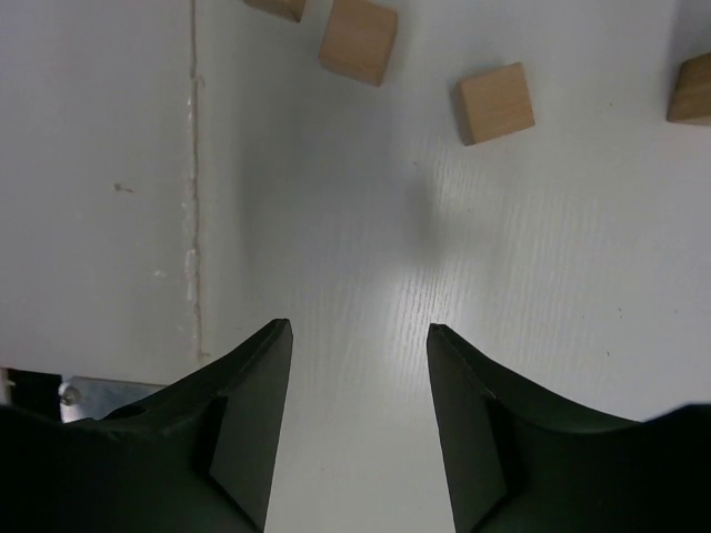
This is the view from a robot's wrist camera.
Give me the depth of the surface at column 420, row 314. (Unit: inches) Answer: Approx. 10.2in.
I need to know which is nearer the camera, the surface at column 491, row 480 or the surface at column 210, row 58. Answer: The surface at column 491, row 480.
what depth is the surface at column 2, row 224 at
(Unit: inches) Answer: Approx. 10.0in.
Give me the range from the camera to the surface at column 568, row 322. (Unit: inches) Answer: Approx. 10.0in.
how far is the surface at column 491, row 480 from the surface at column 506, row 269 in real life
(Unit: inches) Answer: Approx. 7.2in.
